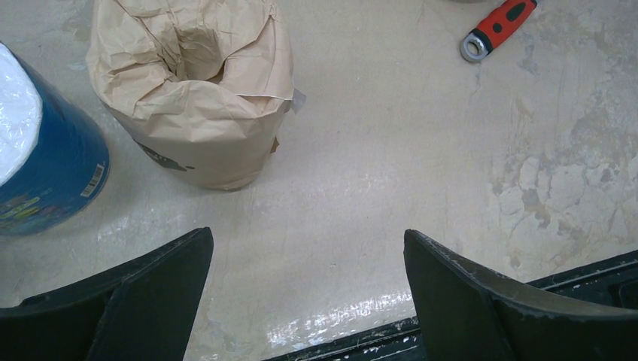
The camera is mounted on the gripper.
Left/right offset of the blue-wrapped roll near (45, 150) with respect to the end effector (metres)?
left by 0.140 metres

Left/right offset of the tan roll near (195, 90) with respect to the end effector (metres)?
left by 0.056 metres

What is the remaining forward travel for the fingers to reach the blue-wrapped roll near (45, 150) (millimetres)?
about 45 millimetres

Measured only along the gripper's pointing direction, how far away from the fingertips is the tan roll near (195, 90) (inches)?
about 2.4 inches

